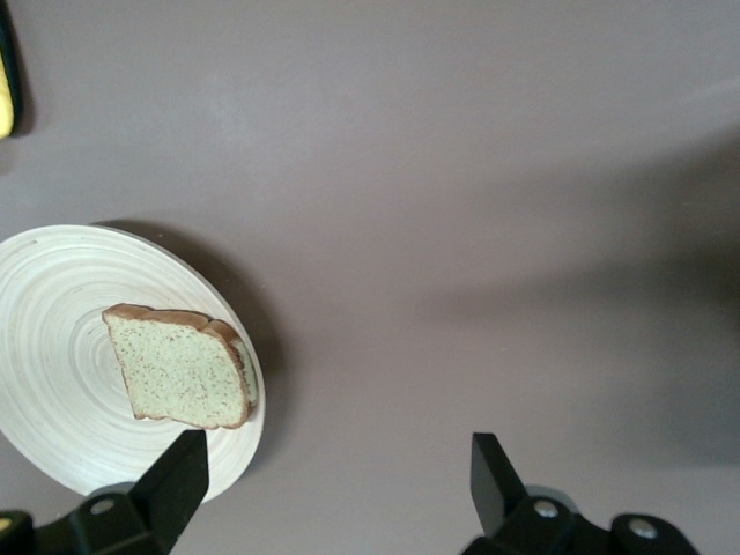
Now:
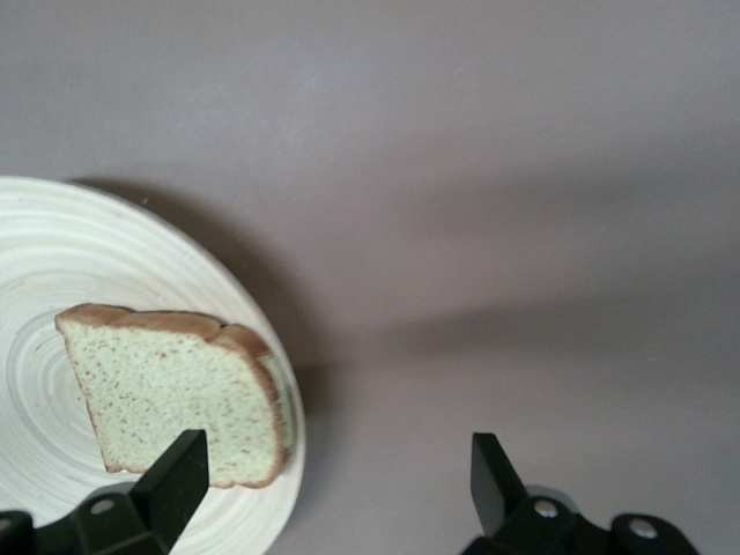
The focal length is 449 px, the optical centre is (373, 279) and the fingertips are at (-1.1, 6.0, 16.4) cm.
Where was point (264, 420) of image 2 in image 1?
[235, 382]
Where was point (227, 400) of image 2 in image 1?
[211, 369]
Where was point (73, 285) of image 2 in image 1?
[114, 291]
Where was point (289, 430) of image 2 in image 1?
[252, 389]
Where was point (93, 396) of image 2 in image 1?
[126, 365]
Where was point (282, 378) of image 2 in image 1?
[247, 355]
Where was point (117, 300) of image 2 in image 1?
[142, 301]
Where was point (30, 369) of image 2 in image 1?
[84, 347]
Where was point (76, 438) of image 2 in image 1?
[114, 396]
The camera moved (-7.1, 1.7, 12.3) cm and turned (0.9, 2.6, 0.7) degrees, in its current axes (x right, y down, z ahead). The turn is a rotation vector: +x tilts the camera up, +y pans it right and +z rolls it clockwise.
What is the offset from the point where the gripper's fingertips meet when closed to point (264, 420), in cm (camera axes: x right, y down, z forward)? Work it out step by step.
Match in image 1: (235, 382)
Lens distortion: small
Corrected for the turn = (235, 382) rotated by (-0.9, -2.6, -0.7) degrees = (213, 393)
Parallax in x = 213 - 264 = -51 px
Pixels from centre = 213 - 373 = -160 px
Depth = (focal length · move right - pixels from centre · move ahead) / parallax = (449 · (-7.1) - (-160) · 12.3) / (-51) = (-3187.9 - (-1968)) / (-51) = -1219.9 / (-51) = 23.9 cm
Right of the camera = (x - centre x) · depth / focal length = (264 - 373) · 23.9 / 449 = -5.8 cm
Down from the camera = (y - centre y) · depth / focal length = (420 - 279) · 23.9 / 449 = 7.5 cm
From the fingertips = (right, down, depth) - fingertips = (-5.8, 7.5, 23.9) - (-1.1, 6.0, 16.4) = (-4.7, 1.5, 7.5) cm
Between the fingers? no
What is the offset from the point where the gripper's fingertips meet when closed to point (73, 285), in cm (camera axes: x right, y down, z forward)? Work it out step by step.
Match in image 1: (114, 291)
Lens distortion: small
Corrected for the turn = (114, 291) rotated by (-0.9, -2.6, -0.7) degrees = (86, 302)
Parallax in y = 302 - 285 = 17 px
Pixels from centre = 302 - 279 = 23 px
Depth = (focal length · move down - pixels from centre · move ahead) / parallax = (449 · 1.7 - 23 · 12.3) / 17 = (763.3 - 282.9) / 17 = 480.4 / 17 = 28.3 cm
Right of the camera ≈ -19.2 cm
Down from the camera ≈ 0.4 cm
From the fingertips = (right, down, depth) - fingertips = (-19.2, 0.4, 28.3) - (-1.1, 6.0, 16.4) = (-18.1, -5.6, 11.9) cm
Between the fingers? no
